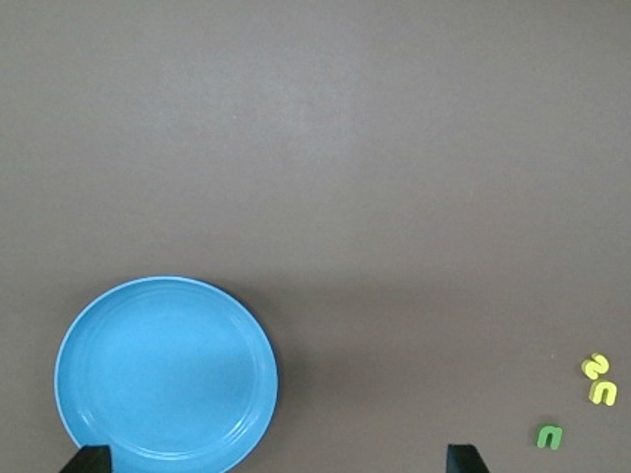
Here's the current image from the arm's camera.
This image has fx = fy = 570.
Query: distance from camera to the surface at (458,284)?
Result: Its depth is about 54.6 cm.
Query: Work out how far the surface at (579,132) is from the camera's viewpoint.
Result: Around 54.0 cm.
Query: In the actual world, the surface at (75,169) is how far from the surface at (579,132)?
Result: I get 47.0 cm.
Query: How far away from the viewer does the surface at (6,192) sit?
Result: It's 50.6 cm away.
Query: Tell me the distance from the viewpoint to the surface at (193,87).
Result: The depth is 50.9 cm.
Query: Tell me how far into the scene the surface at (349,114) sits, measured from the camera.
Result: It's roughly 52.2 cm from the lens.
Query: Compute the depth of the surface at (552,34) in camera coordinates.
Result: Roughly 52.9 cm.
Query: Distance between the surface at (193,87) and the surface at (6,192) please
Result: Estimated: 19.3 cm.
